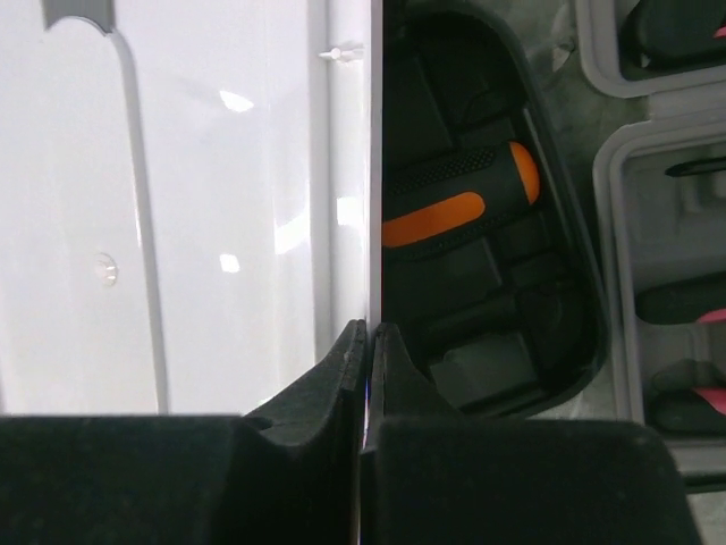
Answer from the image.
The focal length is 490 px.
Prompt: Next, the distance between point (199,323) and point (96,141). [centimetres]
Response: 8.1 cm

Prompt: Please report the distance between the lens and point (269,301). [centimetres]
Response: 17.4 cm

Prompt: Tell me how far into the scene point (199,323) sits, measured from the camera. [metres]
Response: 0.195 m

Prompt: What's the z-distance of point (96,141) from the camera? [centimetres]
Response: 19.6 cm

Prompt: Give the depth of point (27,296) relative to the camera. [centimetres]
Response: 22.9 cm

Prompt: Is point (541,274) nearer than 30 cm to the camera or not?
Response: yes

